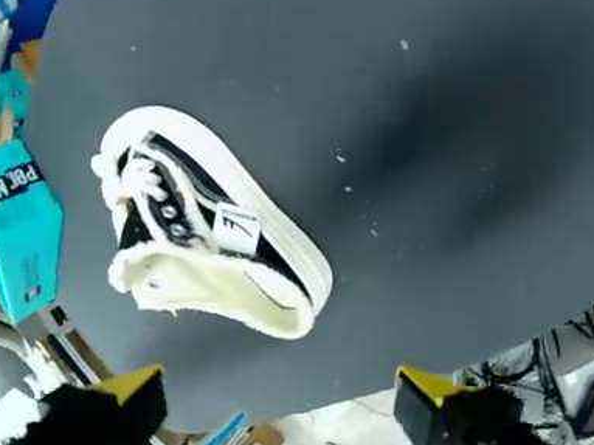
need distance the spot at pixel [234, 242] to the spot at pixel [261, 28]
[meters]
Roughly 0.168 meters in a straight line.

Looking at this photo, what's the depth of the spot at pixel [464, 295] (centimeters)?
I'd say 22.9 centimeters.

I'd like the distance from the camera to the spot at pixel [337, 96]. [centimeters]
It's 21.9 centimeters away.

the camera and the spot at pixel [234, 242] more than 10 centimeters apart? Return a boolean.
true

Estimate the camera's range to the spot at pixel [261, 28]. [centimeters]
About 22.0 centimeters.

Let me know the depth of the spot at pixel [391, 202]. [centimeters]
Close to 23.0 centimeters.

